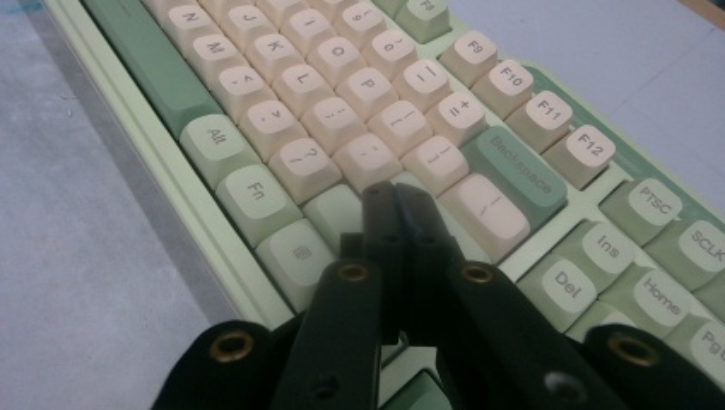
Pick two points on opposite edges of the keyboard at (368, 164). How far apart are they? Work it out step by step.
Physical size: about 20.5 cm
Edges: (127, 133), (711, 210)
Size in the image = sqrt((711 - 127)^2 + (210 - 133)^2) = 589 px
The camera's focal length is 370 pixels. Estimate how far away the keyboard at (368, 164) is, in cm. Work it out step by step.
Depth = focal length * physical size / size in the image = 370 * 20.5 / 589 = 12.9 cm
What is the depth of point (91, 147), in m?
0.138
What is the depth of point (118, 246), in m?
0.122
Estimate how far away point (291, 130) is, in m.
0.121
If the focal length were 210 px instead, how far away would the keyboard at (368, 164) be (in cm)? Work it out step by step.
Depth = focal length * physical size / size in the image = 210 * 20.5 / 589 = 7.3 cm
